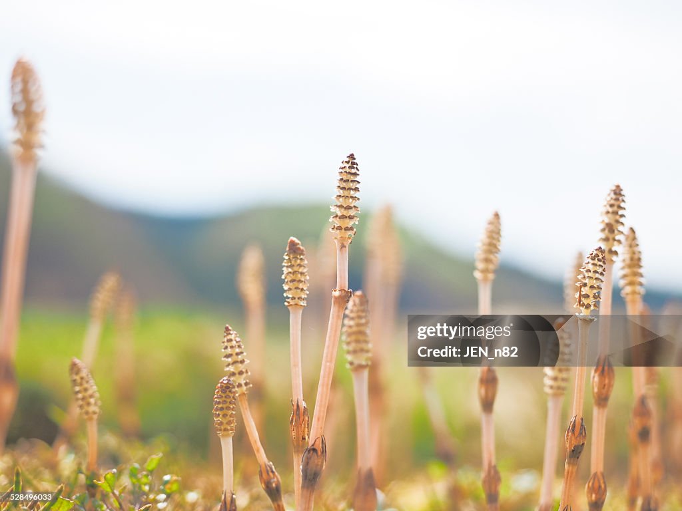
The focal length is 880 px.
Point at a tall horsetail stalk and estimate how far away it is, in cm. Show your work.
Location: (381, 319)
Endpoints: (377, 479), (384, 207)
Size in pixels = sqrt((384 - 377)^2 + (479 - 207)^2) = 272 px
True size ≈ 14.2 cm
Depth = focal length * true size / size in pixels = 880 * 14.2 / 272 = 45.9 cm
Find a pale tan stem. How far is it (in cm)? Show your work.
Location: (328, 362)
Endpoints: (312, 444), (341, 289)
Size in pixels = sqrt((341 - 312)^2 + (444 - 289)^2) = 158 px
True size ≈ 5.2 cm
Depth = focal length * true size / size in pixels = 880 * 5.2 / 158 = 29.0 cm
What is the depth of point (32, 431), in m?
0.579
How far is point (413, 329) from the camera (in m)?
0.350
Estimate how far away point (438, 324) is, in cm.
34.6
